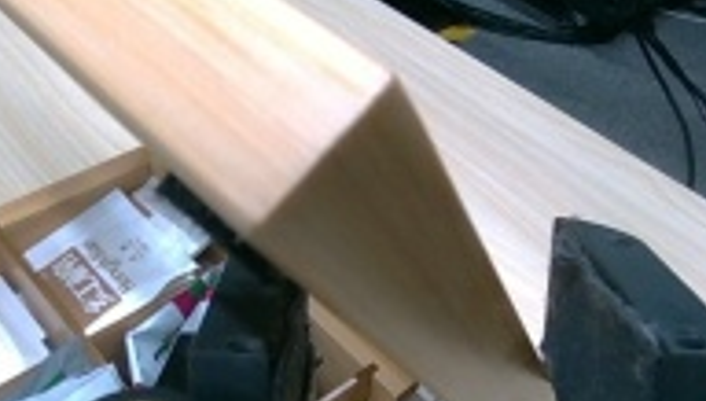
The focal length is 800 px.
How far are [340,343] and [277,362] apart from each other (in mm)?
206

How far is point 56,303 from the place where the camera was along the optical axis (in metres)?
0.287

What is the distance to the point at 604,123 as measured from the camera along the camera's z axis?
62.85 inches

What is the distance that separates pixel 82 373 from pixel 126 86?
0.215m

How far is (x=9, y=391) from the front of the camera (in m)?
0.248

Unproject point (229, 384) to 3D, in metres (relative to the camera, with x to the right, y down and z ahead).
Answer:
(-0.011, 0.016, 0.070)

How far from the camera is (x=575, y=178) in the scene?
1.561 ft

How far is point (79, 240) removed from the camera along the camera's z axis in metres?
0.320

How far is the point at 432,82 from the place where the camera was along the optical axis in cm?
53.7

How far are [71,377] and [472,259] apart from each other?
208 millimetres

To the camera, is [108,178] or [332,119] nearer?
[332,119]

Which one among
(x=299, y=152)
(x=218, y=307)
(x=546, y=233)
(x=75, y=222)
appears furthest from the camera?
(x=546, y=233)

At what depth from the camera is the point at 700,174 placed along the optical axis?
1.503 metres

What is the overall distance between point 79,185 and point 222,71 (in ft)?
0.945

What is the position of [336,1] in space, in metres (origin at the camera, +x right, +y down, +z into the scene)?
(-0.012, -0.149, 0.607)

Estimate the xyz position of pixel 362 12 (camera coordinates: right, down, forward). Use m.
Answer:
(0.007, -0.138, 0.598)

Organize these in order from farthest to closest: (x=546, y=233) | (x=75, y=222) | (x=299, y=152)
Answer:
(x=546, y=233)
(x=75, y=222)
(x=299, y=152)

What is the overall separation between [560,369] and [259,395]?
4.1cm

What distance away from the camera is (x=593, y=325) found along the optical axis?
3.32 inches

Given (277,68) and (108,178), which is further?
(108,178)

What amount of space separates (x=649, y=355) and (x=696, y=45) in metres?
1.976

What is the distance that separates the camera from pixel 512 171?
47.6 cm

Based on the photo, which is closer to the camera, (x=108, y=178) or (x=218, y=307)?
(x=218, y=307)
